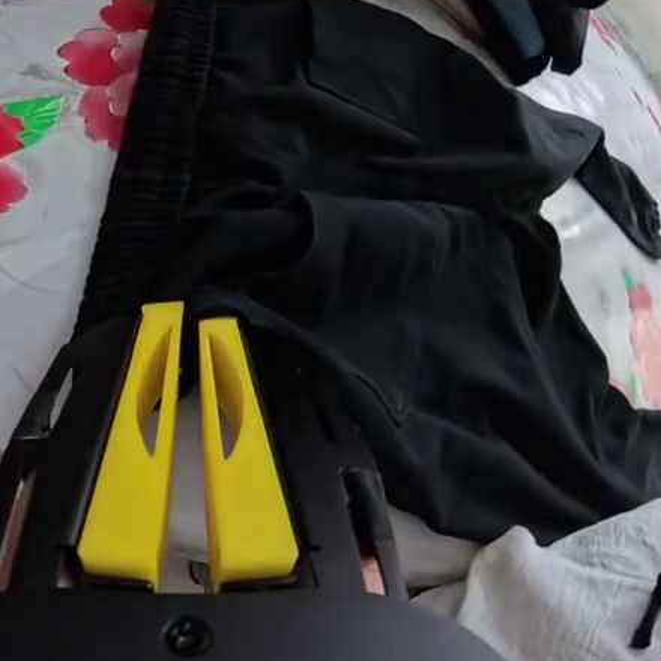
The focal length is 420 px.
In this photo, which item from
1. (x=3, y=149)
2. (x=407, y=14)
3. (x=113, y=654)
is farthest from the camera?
(x=407, y=14)

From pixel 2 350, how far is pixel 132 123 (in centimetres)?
15.1

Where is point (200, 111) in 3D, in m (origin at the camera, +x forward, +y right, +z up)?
(0.231, -0.074, 0.136)

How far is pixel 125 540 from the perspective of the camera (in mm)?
58

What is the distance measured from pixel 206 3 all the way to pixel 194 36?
0.041 meters

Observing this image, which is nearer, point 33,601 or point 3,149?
point 33,601

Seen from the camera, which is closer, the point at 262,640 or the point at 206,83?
the point at 262,640

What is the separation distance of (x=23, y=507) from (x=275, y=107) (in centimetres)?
26.8

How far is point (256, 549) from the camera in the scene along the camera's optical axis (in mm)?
64

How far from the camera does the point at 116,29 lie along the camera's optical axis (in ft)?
0.734

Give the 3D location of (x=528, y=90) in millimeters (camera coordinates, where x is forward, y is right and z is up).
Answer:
(536, 307, 327)

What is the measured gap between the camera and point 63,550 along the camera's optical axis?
0.053m

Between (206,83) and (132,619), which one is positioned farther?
(206,83)

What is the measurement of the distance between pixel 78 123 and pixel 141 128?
4.1 cm

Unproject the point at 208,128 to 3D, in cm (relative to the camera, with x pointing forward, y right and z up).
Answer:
(23.2, -6.9, 12.4)

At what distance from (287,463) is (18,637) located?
0.179ft

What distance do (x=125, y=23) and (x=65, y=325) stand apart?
8.96 inches

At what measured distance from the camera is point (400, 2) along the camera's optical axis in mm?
421

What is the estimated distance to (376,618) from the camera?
0.054 metres

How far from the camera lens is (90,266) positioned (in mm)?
184

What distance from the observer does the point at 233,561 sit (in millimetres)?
61

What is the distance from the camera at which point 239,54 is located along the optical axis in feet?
0.835

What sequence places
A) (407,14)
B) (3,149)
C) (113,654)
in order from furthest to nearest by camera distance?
(407,14), (3,149), (113,654)
